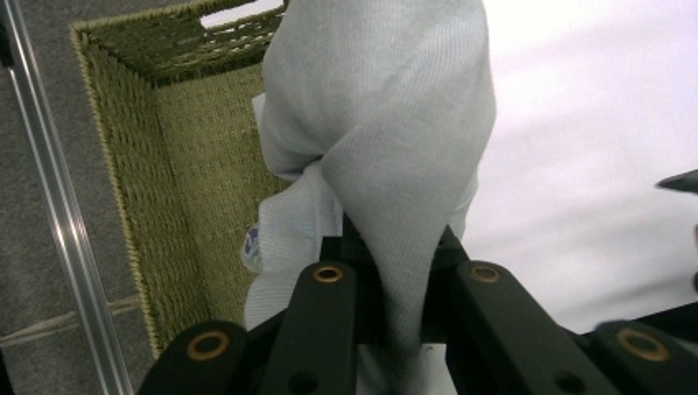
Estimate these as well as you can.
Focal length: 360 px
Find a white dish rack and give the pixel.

The camera can't see the white dish rack from here.

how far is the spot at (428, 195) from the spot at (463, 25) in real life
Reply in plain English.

The estimated distance from the spot at (428, 195) to the spot at (463, 25) is 4.0 cm.

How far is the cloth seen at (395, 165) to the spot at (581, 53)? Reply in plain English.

In the real scene, the cloth seen at (395, 165) and the spot at (581, 53) are separated by 44.5 cm, point to point.

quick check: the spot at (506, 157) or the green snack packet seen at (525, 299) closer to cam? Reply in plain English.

No green snack packet in view, so I can't say.

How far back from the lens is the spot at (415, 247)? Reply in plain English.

From the look of it, the spot at (415, 247) is 8.1 cm from the camera.

